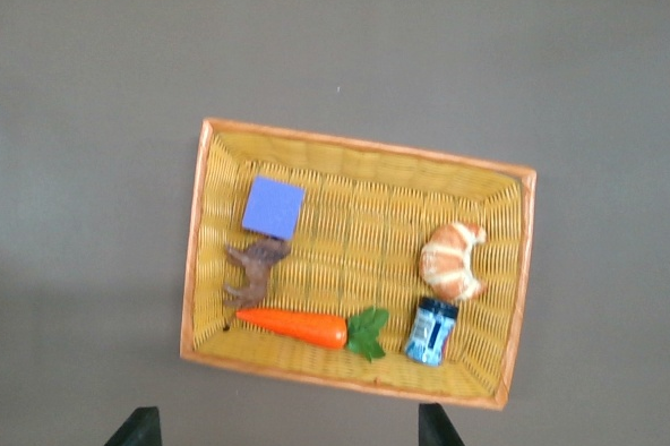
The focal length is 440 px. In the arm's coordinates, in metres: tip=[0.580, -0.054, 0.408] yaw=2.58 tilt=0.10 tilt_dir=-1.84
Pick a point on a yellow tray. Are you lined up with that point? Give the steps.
Yellow tray: at (377, 199)
Going straight down, the gripper lands at: (318, 292)
Error right in the picture ≈ 0.076 m
Error up in the picture ≈ 0.120 m
Picture right, in the arm's axes = (cos(yaw), sin(yaw)) = (cos(2.58), sin(2.58)) = (-0.846, 0.533)
Picture up, in the arm's axes = (-sin(yaw), cos(yaw)) = (-0.533, -0.846)
Move = error right * picture right + error up * picture up = 0.076 * (-0.846, 0.533) + 0.120 * (-0.533, -0.846) = (-0.128, -0.061) m
New position = tip + move = (0.580, -0.054) + (-0.128, -0.061) = (0.452, -0.115) m
Length of the move = sqrt((-0.128)^2 + (-0.061)^2) = 0.142 m
Lined up (within 0.02 m)? 0.142 >= 0.02, so no
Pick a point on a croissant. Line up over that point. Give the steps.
Croissant: at (445, 266)
Going straight down, the gripper lands at: (318, 292)
Error right in the picture ≈ 0.152 m
Error up in the picture ≈ 0.035 m
Picture right, in the arm's axes = (cos(yaw), sin(yaw)) = (cos(2.58), sin(2.58)) = (-0.846, 0.533)
Picture up, in the arm's axes = (-sin(yaw), cos(yaw)) = (-0.533, -0.846)
Move = error right * picture right + error up * picture up = 0.152 * (-0.846, 0.533) + 0.035 * (-0.533, -0.846) = (-0.147, 0.051) m
New position = tip + move = (0.580, -0.054) + (-0.147, 0.051) = (0.433, -0.003) m
Length of the move = sqrt((-0.147)^2 + 0.051^2) = 0.156 m
Lined up to begin with (within 0.02 m)? 0.156 >= 0.02, so no
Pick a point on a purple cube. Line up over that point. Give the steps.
Purple cube: at (274, 202)
Going straight down, the gripper lands at: (318, 292)
Error right in the picture ≈ -0.048 m
Error up in the picture ≈ 0.112 m
Picture right, in the arm's axes = (cos(yaw), sin(yaw)) = (cos(2.58), sin(2.58)) = (-0.846, 0.533)
Picture up, in the arm's axes = (-sin(yaw), cos(yaw)) = (-0.533, -0.846)
Move = error right * picture right + error up * picture up = -0.048 * (-0.846, 0.533) + 0.112 * (-0.533, -0.846) = (-0.019, -0.120) m
New position = tip + move = (0.580, -0.054) + (-0.019, -0.120) = (0.561, -0.174) m
Length of the move = sqrt((-0.019)^2 + (-0.120)^2) = 0.121 m
Lined up to begin with (within 0.02 m)? 0.121 >= 0.02, so no
